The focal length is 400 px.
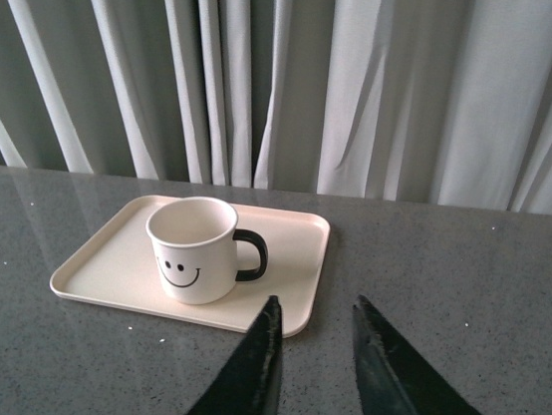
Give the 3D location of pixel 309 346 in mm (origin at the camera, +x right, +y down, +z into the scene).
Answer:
(32, 135, 380)

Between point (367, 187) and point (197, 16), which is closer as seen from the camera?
point (197, 16)

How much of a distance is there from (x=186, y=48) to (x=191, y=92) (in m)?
0.06

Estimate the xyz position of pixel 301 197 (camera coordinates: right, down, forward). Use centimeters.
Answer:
(4.1, -1.6, 63.5)

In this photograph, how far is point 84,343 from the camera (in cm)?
38.8

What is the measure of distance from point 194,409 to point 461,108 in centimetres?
55.0

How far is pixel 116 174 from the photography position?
73.3 cm

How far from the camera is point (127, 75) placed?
1.932 ft

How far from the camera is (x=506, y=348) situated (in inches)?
14.64

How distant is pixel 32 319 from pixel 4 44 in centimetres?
47.4

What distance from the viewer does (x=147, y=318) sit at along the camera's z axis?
416mm

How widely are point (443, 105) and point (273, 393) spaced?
55.7 centimetres

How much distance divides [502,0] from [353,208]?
12.41 inches

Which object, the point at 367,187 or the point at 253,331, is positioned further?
the point at 367,187

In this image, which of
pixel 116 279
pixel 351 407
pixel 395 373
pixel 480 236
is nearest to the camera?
pixel 395 373

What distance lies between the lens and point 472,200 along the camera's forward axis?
58.4 centimetres

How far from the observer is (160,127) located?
2.170 feet

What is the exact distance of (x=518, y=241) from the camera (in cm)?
51.9

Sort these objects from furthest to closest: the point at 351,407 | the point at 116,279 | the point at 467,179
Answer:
the point at 467,179 → the point at 116,279 → the point at 351,407

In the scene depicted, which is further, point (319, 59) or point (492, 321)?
point (319, 59)

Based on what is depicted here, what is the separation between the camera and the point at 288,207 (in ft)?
1.98

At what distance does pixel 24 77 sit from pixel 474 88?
2.279 ft

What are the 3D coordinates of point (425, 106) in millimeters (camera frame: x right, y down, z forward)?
(207, -139, 544)
